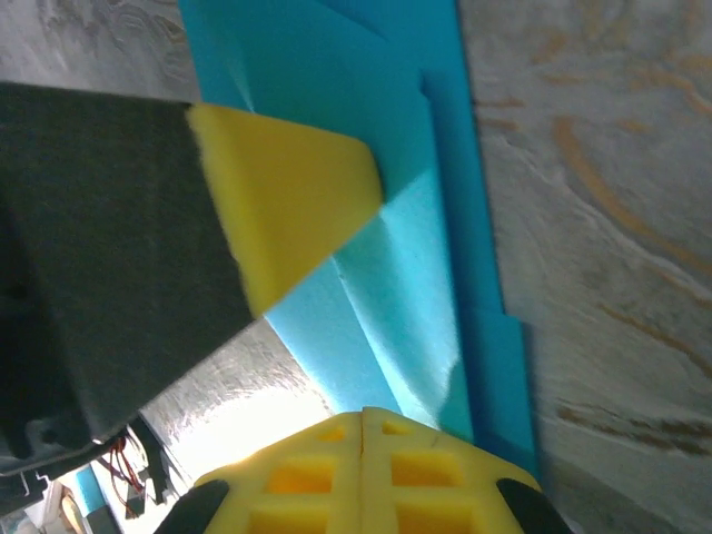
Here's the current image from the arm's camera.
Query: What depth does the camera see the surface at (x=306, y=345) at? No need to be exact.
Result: 0.14 m, roughly.
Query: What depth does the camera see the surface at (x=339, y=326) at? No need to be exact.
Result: 0.12 m, roughly.
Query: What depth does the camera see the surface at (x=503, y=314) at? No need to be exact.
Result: 0.08 m, roughly.
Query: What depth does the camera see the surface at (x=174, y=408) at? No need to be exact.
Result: 0.27 m, roughly.
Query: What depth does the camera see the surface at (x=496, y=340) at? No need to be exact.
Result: 0.08 m, roughly.
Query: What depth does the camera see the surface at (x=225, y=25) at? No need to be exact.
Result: 0.12 m, roughly.
